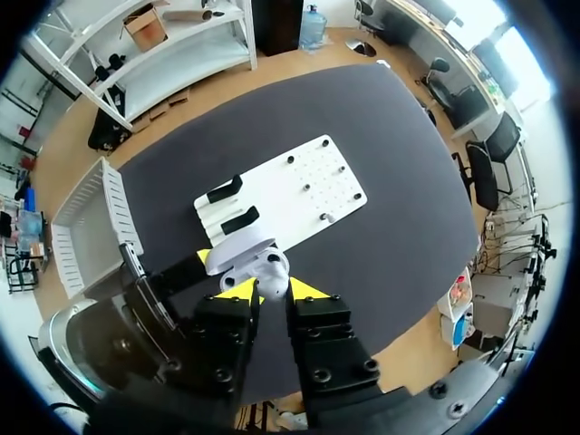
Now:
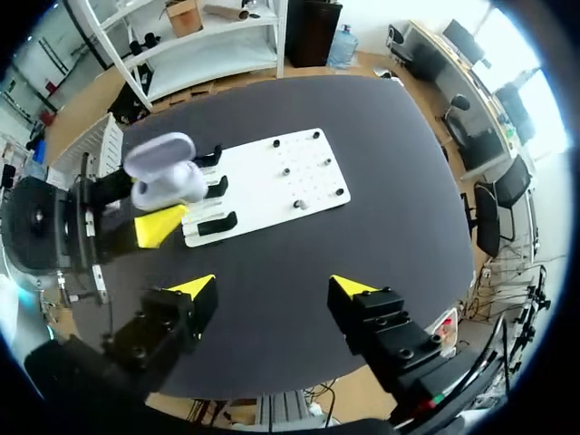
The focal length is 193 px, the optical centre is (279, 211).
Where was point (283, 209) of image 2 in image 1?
[311, 223]
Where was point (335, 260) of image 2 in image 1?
[363, 260]
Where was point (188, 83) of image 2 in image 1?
[164, 95]
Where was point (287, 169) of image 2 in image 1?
[307, 185]
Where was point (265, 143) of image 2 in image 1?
[280, 161]
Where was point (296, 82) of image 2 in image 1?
[291, 86]
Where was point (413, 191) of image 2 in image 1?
[418, 178]
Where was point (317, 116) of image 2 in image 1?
[319, 121]
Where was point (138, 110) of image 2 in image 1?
[118, 133]
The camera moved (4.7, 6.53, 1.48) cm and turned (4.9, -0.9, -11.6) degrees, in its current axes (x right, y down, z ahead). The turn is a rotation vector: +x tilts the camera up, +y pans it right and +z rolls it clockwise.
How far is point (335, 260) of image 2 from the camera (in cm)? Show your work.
Same point in image 1: (363, 260)
Lens distortion: too large to triangulate
Depth ≈ 30.6 cm
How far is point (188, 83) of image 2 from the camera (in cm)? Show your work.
Same point in image 1: (164, 95)
Lens distortion: too large to triangulate
Depth ≈ 111.8 cm
